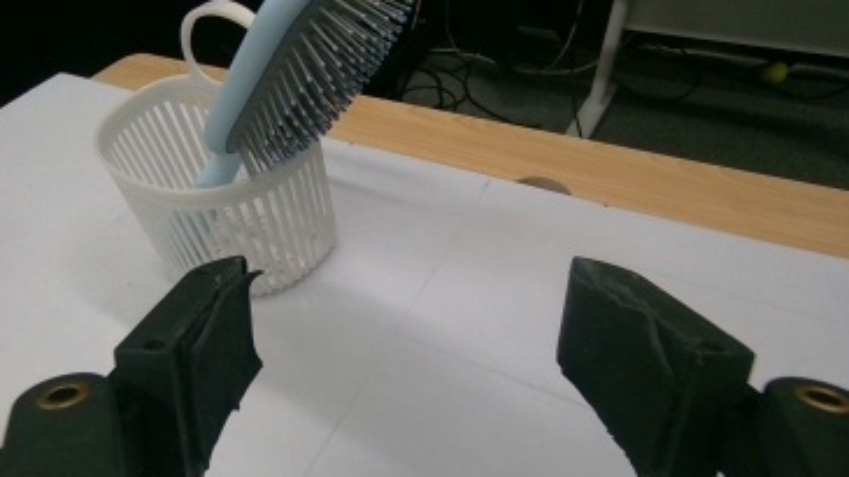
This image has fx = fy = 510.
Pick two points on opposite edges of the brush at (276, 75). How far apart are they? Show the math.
Physical span ~ 4.9 cm
Endpoints: (237, 53), (338, 111)
Span in the image = sqrt((338 - 237)**2 + (111 - 53)**2) = 116 px
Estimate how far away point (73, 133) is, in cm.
48.0
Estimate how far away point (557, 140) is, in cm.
42.1
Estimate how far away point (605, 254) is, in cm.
30.9
